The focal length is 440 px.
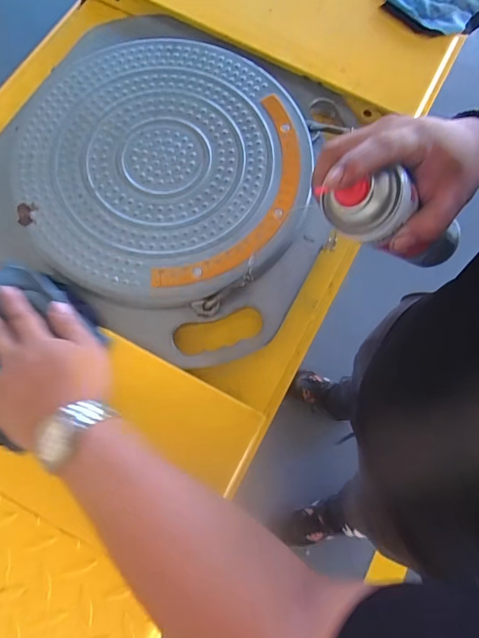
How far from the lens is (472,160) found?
1.019 ft

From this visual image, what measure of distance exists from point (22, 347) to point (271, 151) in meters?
0.328

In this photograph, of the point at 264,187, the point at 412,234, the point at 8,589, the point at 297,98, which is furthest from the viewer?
the point at 297,98

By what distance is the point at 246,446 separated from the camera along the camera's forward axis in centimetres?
42.2

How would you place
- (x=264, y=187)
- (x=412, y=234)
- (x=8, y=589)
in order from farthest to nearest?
(x=264, y=187) > (x=8, y=589) > (x=412, y=234)

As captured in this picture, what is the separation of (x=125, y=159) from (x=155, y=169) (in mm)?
35

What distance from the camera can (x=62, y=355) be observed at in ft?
1.329

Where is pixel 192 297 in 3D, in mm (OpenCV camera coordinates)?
(-48, -23, 462)

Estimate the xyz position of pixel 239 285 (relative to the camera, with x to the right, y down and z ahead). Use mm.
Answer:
(1, -36, 456)

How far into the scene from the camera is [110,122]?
512mm

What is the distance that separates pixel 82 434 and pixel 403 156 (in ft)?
1.042

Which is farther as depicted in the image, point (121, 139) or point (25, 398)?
point (121, 139)

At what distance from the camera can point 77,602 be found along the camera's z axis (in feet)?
1.276

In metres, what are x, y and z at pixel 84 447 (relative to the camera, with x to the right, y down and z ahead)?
(-0.120, 0.099, 0.355)

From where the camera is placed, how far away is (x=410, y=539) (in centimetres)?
60.8

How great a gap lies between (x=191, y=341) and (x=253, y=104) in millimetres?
287

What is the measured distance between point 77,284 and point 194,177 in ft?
0.558

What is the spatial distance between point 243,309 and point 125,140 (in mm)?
236

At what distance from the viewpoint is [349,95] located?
53.5cm

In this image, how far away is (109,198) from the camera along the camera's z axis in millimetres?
486

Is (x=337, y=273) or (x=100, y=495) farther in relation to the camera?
(x=337, y=273)

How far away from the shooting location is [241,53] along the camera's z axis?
0.535 metres

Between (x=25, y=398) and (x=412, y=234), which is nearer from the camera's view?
(x=412, y=234)
